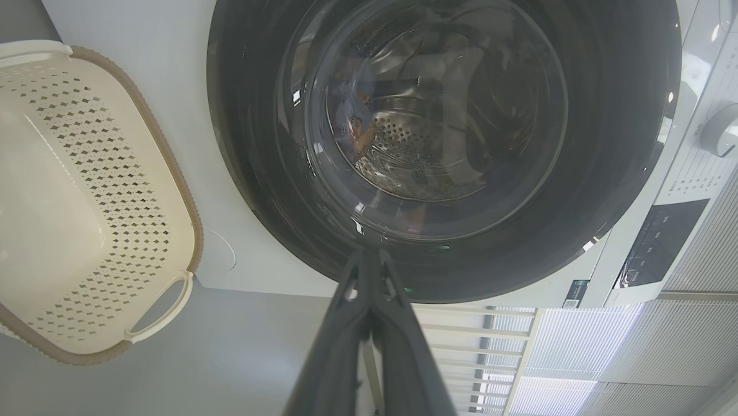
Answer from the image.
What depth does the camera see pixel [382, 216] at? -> 454 millimetres.
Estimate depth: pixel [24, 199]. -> Roughly 365 millimetres.
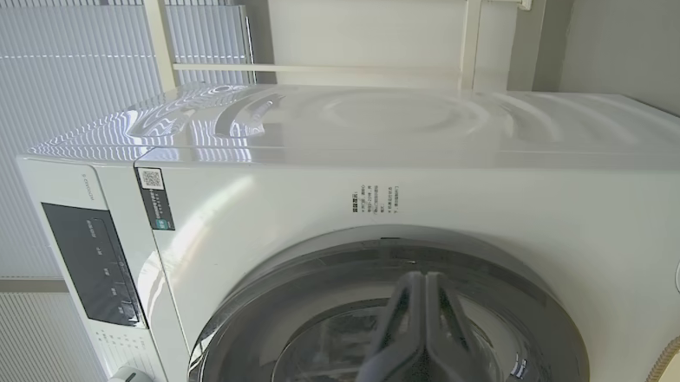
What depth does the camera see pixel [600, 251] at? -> 405 millimetres.
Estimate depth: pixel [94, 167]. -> Roughly 429 millimetres.
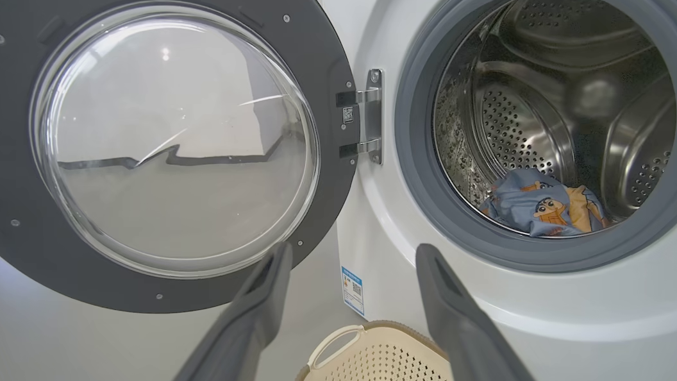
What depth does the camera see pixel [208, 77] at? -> 323 millimetres.
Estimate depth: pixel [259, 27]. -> Roughly 338 millimetres.
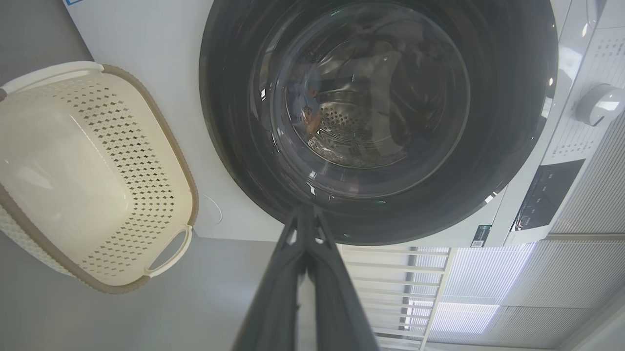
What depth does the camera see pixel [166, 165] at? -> 441 millimetres.
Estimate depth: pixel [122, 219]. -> Roughly 453 millimetres.
